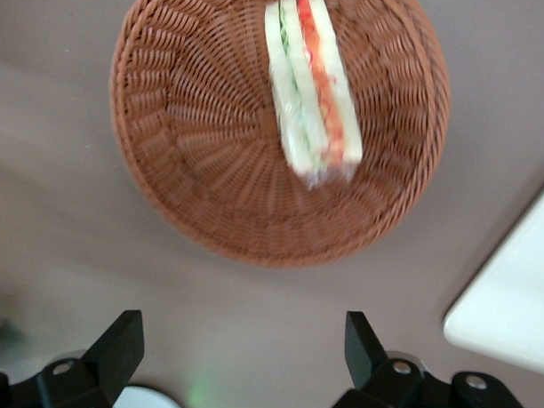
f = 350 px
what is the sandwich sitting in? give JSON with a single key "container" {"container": "wicker basket"}
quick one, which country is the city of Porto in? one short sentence Porto is in Portugal.
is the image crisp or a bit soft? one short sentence The image is a bit soft, with fine detail slightly blurred.
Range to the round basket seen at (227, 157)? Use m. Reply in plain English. By my estimate, the round basket seen at (227, 157) is 0.365 m from the camera.
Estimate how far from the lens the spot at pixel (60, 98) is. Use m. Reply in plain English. From the viewpoint of this photo, the spot at pixel (60, 98) is 0.364 m away.
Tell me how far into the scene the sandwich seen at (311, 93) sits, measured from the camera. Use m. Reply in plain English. The distance from the camera to the sandwich seen at (311, 93) is 0.240 m.
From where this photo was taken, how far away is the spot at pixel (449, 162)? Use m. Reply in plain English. From the lens, the spot at pixel (449, 162) is about 0.348 m away.
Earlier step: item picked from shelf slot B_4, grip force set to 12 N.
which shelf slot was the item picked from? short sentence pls The item was picked from shelf slot B_4.
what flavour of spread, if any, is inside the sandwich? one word Unknown
